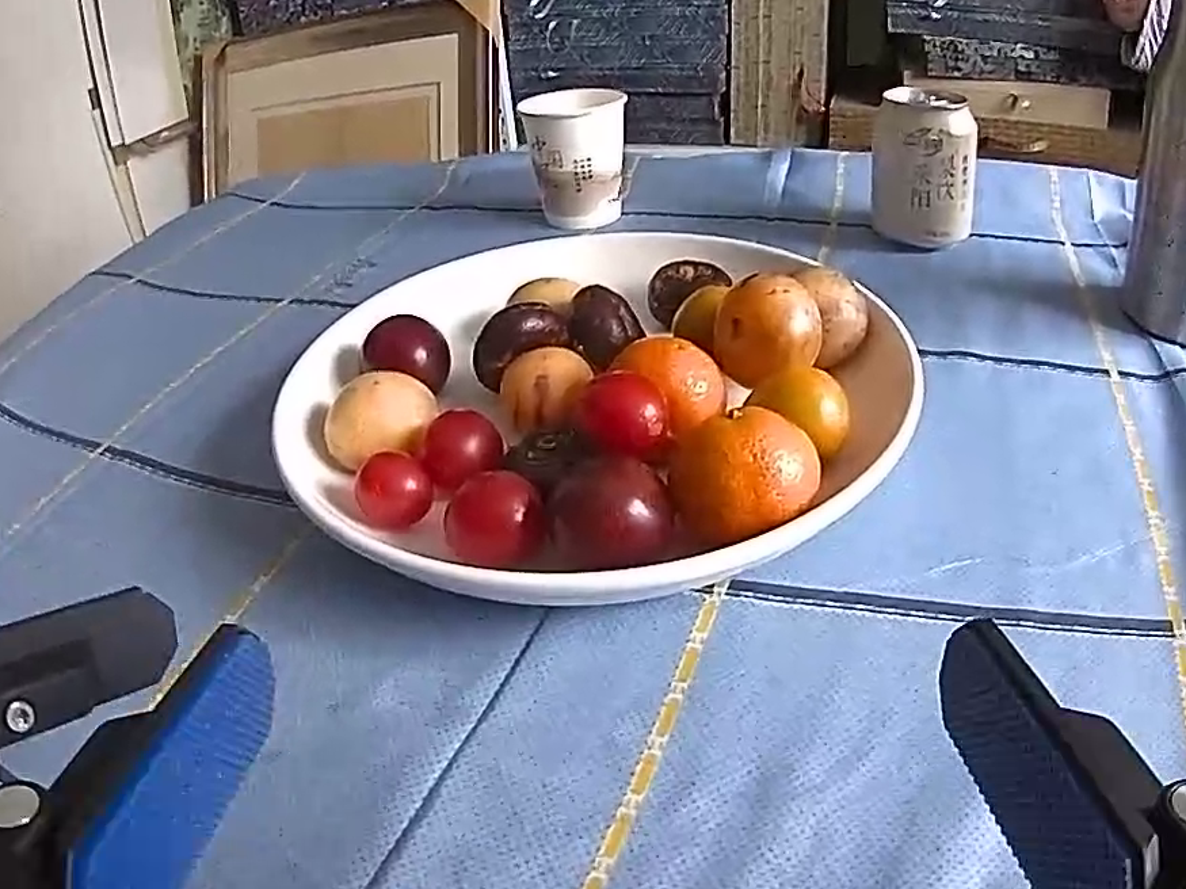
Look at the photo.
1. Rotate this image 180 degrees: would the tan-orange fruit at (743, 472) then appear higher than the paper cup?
yes
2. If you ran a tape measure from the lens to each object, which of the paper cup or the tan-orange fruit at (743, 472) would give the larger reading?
the paper cup
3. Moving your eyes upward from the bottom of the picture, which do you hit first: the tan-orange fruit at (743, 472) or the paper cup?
the tan-orange fruit
